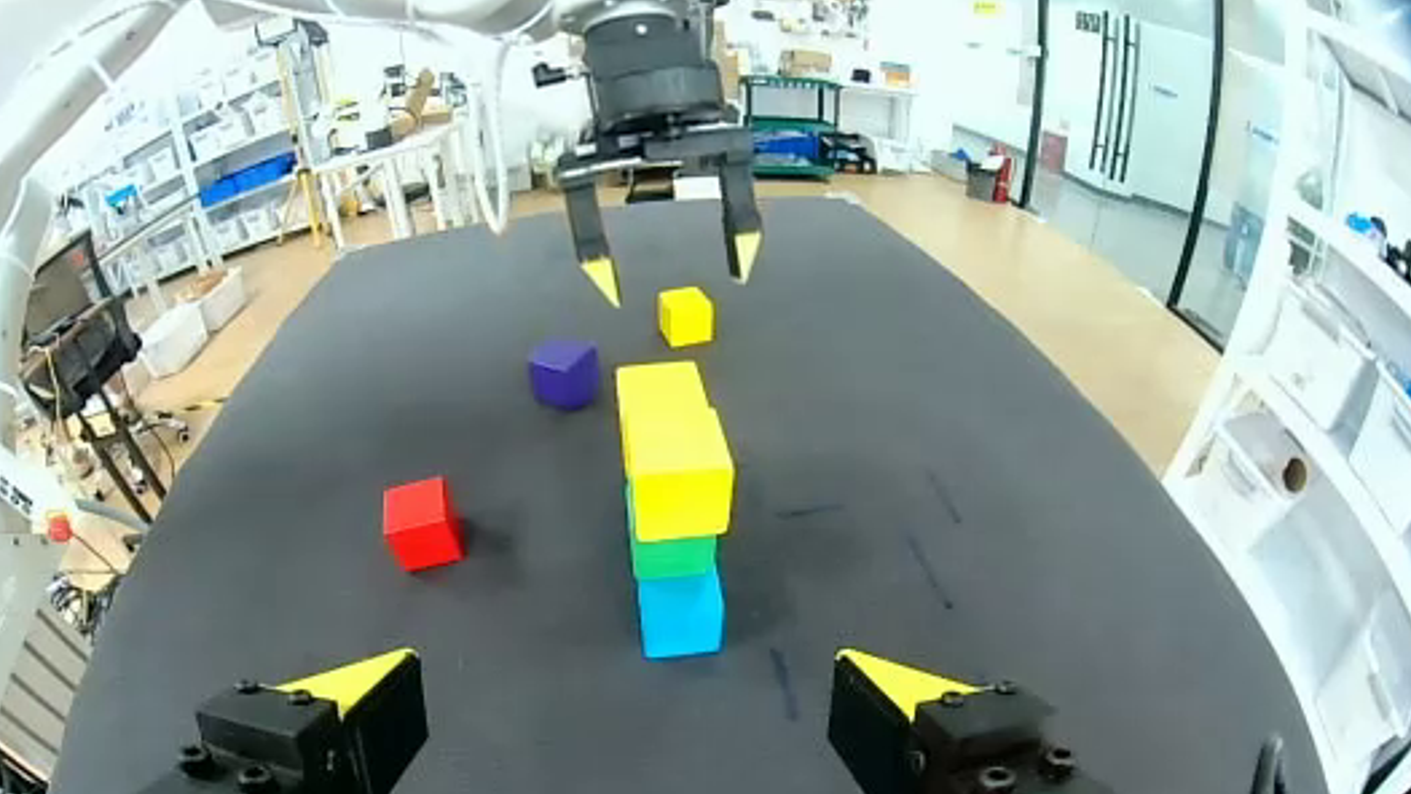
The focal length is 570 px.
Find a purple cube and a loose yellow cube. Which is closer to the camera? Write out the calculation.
Purple cube: pixel (564, 374), depth ≈ 32.4 cm
Loose yellow cube: pixel (685, 317), depth ≈ 38.2 cm
Depths: 32.4 < 38.2
Answer: purple cube
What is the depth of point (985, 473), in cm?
28.2
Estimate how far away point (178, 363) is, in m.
2.107
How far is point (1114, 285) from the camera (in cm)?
234.4
